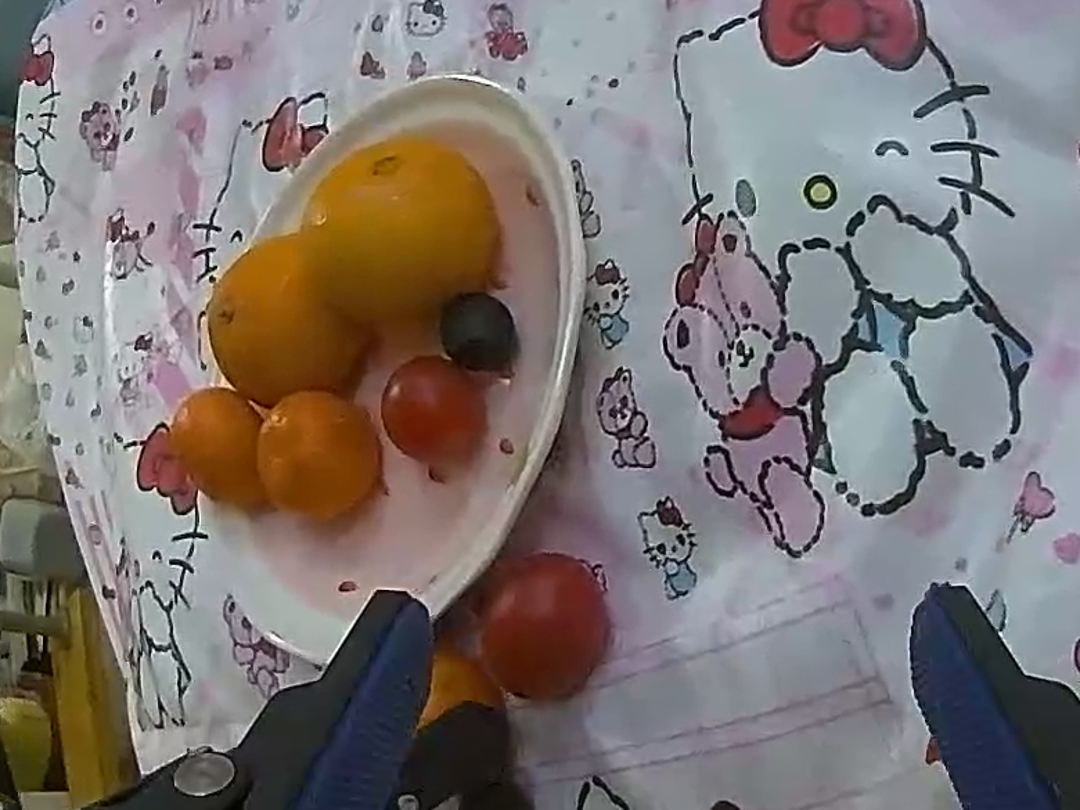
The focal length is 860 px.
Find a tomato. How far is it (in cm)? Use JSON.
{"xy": [547, 623], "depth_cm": 20.3}
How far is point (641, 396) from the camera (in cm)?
21.8
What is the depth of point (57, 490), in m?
1.700
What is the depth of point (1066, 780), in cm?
7.2
